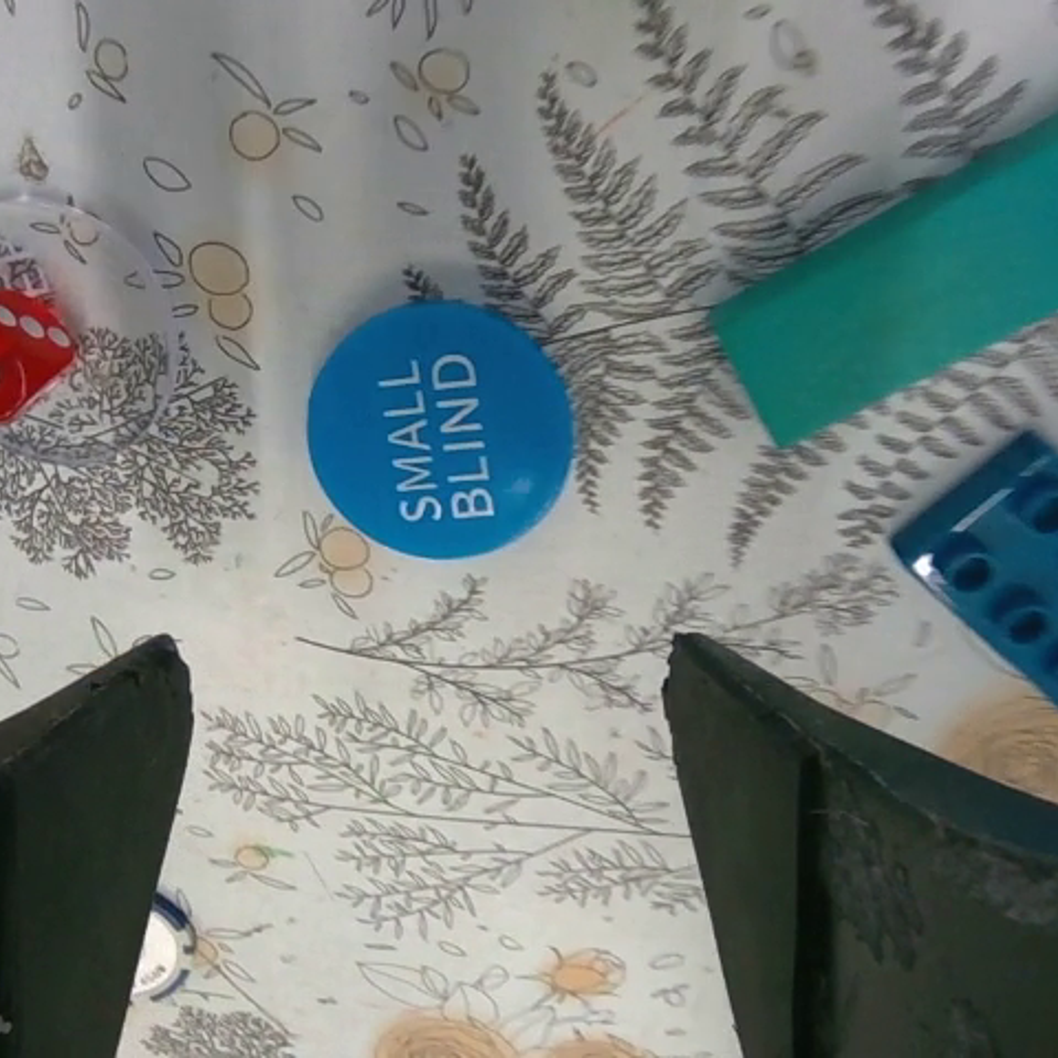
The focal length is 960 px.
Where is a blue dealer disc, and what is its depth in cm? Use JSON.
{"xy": [439, 430], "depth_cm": 17.7}
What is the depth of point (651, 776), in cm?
21.4
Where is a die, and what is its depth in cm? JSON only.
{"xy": [1, 351], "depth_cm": 16.1}
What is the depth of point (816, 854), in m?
0.091
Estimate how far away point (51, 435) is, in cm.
19.0
